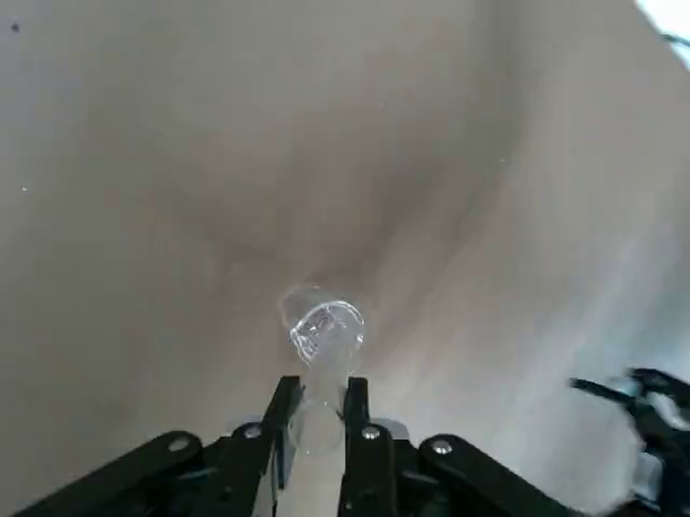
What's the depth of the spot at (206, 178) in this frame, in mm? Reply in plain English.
The photo places the spot at (206, 178) at a depth of 292 millimetres.
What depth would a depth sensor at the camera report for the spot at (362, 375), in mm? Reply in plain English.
The spot at (362, 375) has a depth from the camera of 376 millimetres.
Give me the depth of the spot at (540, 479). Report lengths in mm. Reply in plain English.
From where the picture was taken, the spot at (540, 479) is about 512 millimetres away.
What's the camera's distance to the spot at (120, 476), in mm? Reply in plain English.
Along the camera's viewing axis, the spot at (120, 476) is 92 millimetres out.
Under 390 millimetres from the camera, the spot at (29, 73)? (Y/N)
Y
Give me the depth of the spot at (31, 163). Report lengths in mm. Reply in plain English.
Seen from the camera, the spot at (31, 163) lies at a depth of 252 millimetres.
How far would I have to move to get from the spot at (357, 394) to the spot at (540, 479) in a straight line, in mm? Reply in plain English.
distance from the spot at (357, 394) to the spot at (540, 479) is roughly 498 millimetres
